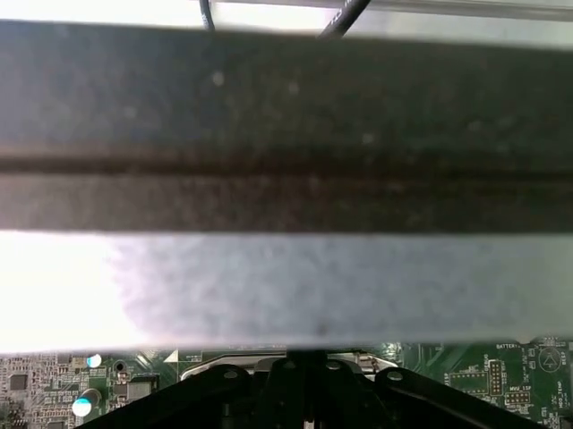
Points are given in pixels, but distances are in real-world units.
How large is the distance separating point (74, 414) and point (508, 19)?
1.076ft

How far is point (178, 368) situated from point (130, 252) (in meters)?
0.112

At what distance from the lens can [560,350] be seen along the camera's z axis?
18.2cm

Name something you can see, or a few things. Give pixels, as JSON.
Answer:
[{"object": "grey case wall", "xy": [286, 286]}]

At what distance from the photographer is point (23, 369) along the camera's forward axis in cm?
15.8

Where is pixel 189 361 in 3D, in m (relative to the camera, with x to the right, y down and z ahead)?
(-0.045, 0.066, 0.165)

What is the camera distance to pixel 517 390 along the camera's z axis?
0.585 ft

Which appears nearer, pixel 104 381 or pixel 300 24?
pixel 104 381

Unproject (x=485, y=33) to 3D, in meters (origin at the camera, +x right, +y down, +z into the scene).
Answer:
(0.128, -0.119, 0.223)

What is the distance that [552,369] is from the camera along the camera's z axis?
0.181 meters

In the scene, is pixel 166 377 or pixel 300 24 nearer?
pixel 166 377

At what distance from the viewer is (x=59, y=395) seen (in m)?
0.159

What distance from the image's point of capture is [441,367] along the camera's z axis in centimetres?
17.6

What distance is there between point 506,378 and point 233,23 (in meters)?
0.246

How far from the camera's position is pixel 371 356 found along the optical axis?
17.3 centimetres

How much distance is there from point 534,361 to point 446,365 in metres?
0.048

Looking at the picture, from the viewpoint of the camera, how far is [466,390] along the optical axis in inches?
6.93
